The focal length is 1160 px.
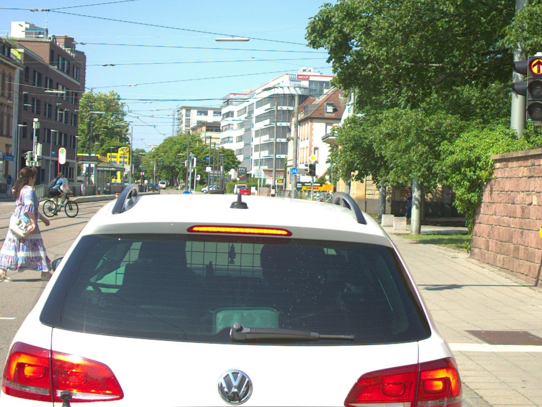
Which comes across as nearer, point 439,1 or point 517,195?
point 517,195

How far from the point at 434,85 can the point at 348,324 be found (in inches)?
997

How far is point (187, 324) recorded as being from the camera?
154 inches

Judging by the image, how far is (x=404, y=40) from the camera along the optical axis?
26973mm

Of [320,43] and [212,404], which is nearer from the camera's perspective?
[212,404]

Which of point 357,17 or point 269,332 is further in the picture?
point 357,17

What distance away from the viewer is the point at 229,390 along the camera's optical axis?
11.6ft

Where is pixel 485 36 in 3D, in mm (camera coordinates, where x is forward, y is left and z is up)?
(30546, -5645, 4360)

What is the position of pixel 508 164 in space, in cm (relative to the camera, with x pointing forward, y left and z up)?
(2096, -429, 70)

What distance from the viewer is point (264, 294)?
3743 mm

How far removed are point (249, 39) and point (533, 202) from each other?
132 feet

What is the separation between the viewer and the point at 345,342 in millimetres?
3716

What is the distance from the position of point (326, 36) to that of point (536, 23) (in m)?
6.25

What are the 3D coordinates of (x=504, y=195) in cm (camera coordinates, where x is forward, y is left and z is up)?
(2100, -423, 15)

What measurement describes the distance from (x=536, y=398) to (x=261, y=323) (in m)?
4.65

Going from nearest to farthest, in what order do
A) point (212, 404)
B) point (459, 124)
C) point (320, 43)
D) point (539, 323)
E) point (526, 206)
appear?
point (212, 404)
point (539, 323)
point (526, 206)
point (320, 43)
point (459, 124)

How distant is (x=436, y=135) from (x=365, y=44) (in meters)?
10.8

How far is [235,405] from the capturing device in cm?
367

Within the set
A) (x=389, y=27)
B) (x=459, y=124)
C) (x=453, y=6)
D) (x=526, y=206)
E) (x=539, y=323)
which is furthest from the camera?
(x=459, y=124)

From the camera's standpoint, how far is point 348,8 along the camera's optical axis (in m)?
25.9

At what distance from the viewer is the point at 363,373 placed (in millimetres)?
3729

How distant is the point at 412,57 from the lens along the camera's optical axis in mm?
25577

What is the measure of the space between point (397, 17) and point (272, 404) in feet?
74.7
